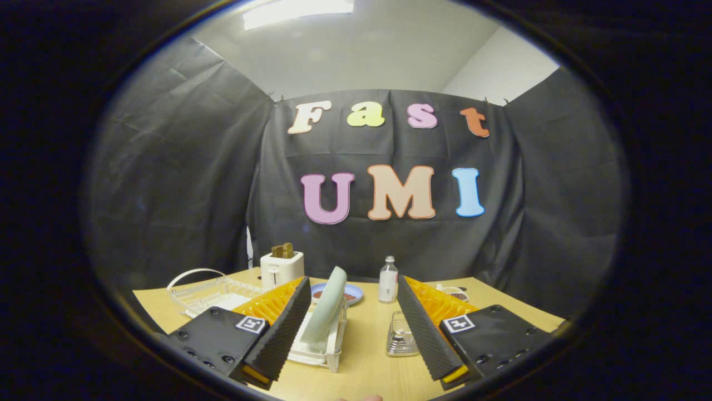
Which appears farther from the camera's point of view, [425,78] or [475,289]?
[425,78]

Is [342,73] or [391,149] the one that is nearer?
[391,149]

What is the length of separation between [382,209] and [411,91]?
108.4 cm

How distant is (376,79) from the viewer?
62.30 inches

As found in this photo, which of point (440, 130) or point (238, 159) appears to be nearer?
point (238, 159)

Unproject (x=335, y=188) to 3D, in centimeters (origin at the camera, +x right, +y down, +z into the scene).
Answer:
(-14.3, -12.6, 101.7)

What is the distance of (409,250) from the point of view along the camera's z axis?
966 mm

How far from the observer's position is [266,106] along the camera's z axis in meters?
0.995

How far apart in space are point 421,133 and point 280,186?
0.958 meters

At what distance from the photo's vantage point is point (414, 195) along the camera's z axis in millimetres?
1003

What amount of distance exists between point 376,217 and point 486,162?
0.870m

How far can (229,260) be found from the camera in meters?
0.750

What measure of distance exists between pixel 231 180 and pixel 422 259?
3.825ft

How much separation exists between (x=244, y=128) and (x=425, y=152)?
1.127 m

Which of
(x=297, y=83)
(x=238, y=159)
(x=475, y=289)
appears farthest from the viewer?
(x=297, y=83)

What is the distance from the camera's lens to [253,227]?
3.078 ft

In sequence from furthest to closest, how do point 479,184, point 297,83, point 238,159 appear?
point 297,83 → point 479,184 → point 238,159

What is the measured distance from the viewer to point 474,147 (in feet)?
3.304

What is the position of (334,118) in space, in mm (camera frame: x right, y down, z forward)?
(-173, -675, 1057)

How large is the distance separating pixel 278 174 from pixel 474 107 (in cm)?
157.2

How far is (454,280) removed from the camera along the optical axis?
807 millimetres

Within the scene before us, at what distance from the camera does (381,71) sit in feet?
5.243

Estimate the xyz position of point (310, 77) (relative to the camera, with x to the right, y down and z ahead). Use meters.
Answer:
(-0.594, -1.785, 1.573)
